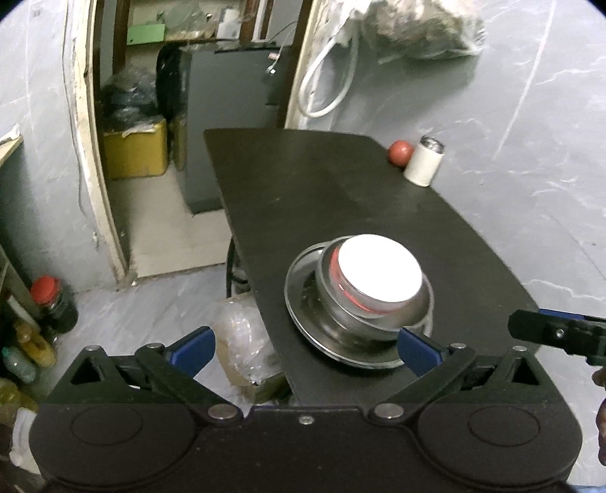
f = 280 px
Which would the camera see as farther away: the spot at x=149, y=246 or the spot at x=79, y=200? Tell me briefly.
The more distant is the spot at x=149, y=246.

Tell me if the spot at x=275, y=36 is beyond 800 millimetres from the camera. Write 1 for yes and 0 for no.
1

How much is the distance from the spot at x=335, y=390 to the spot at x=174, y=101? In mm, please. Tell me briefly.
Straight line: 1604 millimetres.

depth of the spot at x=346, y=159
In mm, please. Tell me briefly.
Roughly 618 millimetres from the viewpoint.

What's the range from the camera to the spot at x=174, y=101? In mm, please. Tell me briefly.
The depth is 1259 millimetres.

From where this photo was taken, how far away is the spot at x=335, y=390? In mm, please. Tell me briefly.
Somewhere near 245 millimetres.

